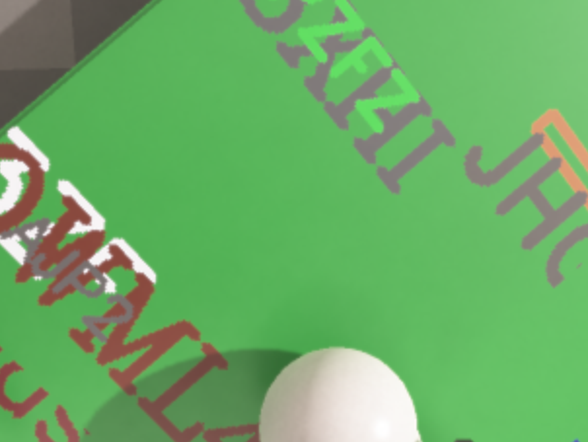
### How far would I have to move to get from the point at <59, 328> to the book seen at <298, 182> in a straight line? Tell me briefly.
distance from the point at <59, 328> to the book seen at <298, 182> is roughly 1.8 inches

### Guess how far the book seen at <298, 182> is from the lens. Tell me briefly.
The book seen at <298, 182> has a depth from the camera of 4.7 inches.

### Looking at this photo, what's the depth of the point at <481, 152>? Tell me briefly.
The estimated depth of the point at <481, 152> from the camera is 4.9 inches.

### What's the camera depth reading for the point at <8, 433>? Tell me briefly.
The depth of the point at <8, 433> is 4.8 inches.

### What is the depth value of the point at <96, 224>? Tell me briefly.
The point at <96, 224> appears at a camera distance of 4.6 inches.

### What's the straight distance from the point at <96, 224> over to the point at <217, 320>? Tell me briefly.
Straight-line distance, the point at <96, 224> to the point at <217, 320>: 1.0 inches.

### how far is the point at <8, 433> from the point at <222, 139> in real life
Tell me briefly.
Straight-line distance, the point at <222, 139> to the point at <8, 433>: 2.3 inches.

